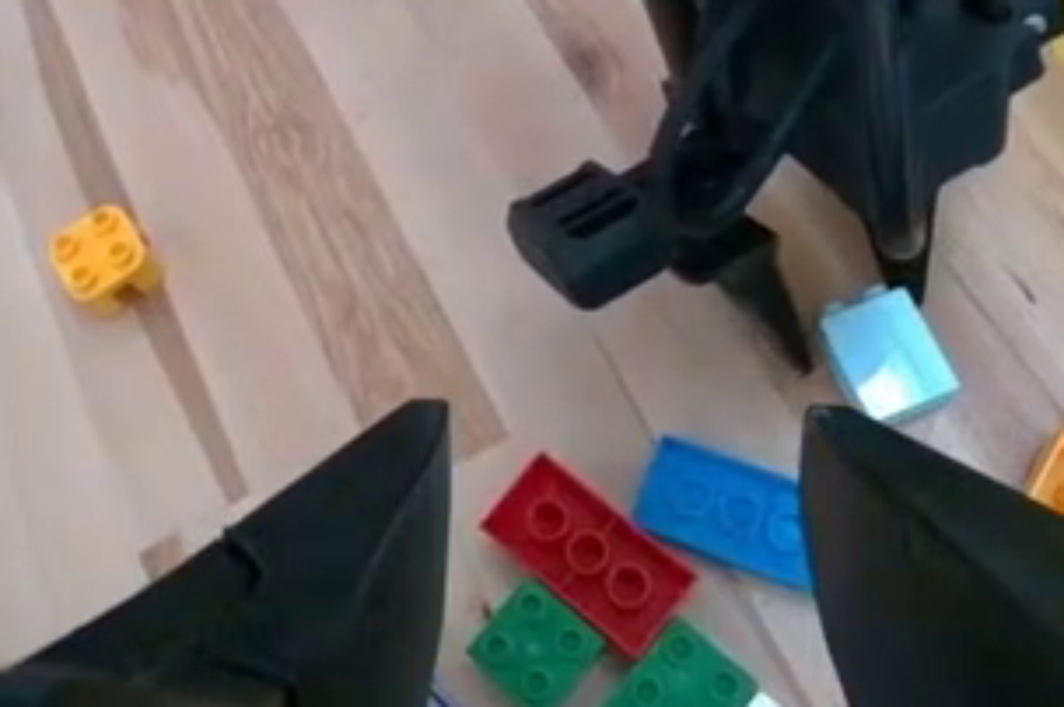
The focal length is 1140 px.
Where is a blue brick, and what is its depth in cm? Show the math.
Position in the image: (719, 505)
Opposite edges: (718, 557), (749, 468)
Apparent size = sqrt((749 - 718)^2 + (557 - 468)^2) = 94 px
Physical size: about 3.0 cm
Distance from the camera = focal length * physical size / apparent size = 1140 * 3.0 / 94 = 36.4 cm
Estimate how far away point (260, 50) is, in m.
0.472
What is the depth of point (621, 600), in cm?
34.9
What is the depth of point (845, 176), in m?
0.284
